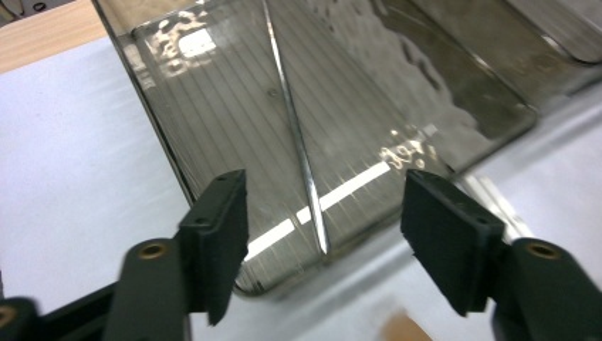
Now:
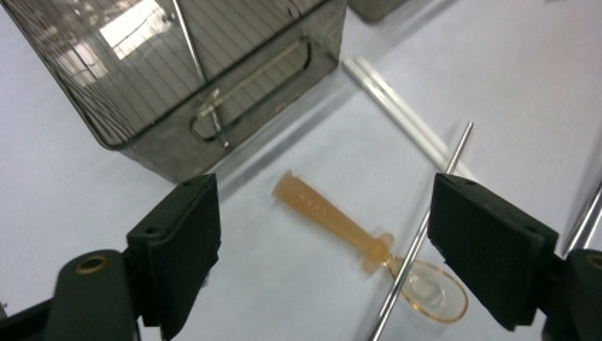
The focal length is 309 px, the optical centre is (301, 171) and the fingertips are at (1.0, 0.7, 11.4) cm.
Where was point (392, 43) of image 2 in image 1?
[519, 166]
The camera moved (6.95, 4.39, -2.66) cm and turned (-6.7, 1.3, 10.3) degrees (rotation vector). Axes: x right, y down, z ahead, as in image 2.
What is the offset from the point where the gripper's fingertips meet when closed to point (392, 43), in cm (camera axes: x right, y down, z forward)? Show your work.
In image 1: (519, 166)
Lens distortion: small
With the camera's turn undone = (519, 166) rotated by (6.7, -1.3, -10.3) degrees = (504, 92)
Parallax in x = 504 - 392 = 112 px
Pixels from centre = 504 - 301 = 203 px
Depth = (focal length × move right - pixels from centre × move ahead) / parallax = (309 × 6.95 - 203 × (-2.66)) / 112 = (2147.55 - (-539.98)) / 112 = 2687.53 / 112 = 24.0 cm
Right of the camera = (x - centre x) × depth / focal length = (392 - 301) × 24.0 / 309 = 7.1 cm
Down from the camera = (y - centre y) × depth / focal length = (43 - 171) × 24.0 / 309 = -9.9 cm
Offset = (right, down, depth) - fingertips = (7.1, -9.9, 24.0) - (1.0, 0.7, 11.4) = (6.1, -10.6, 12.6) cm
Between the fingers? no
